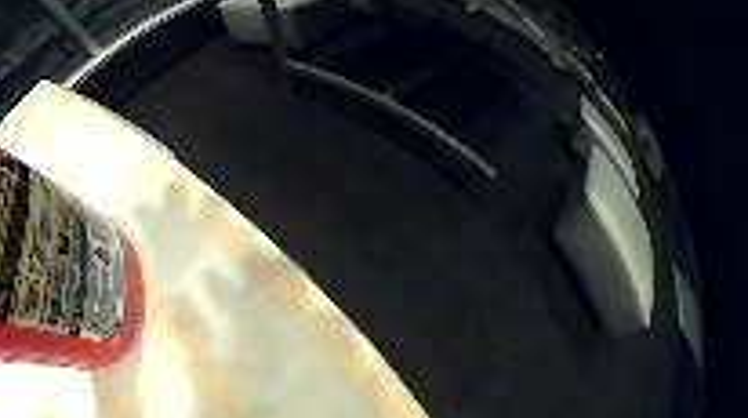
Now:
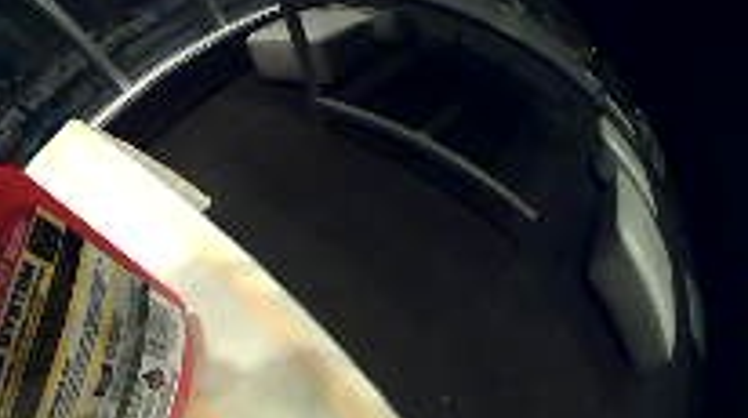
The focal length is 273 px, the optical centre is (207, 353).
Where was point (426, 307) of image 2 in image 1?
[385, 255]
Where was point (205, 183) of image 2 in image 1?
[172, 138]
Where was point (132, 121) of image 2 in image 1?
[103, 83]
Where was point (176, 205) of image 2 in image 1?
[126, 135]
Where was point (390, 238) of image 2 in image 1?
[351, 191]
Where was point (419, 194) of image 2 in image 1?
[383, 152]
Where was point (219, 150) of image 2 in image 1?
[189, 109]
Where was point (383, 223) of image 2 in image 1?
[345, 177]
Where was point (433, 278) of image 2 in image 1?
[393, 228]
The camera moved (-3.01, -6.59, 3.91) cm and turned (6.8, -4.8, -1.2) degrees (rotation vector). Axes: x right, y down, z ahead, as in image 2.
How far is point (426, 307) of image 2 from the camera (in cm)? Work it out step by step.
In image 1: (385, 255)
Lens distortion: too large to triangulate
Estimated depth ~ 63.6 cm
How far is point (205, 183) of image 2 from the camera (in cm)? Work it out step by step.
In image 1: (172, 138)
Lens distortion: too large to triangulate
Estimated depth ~ 107.5 cm
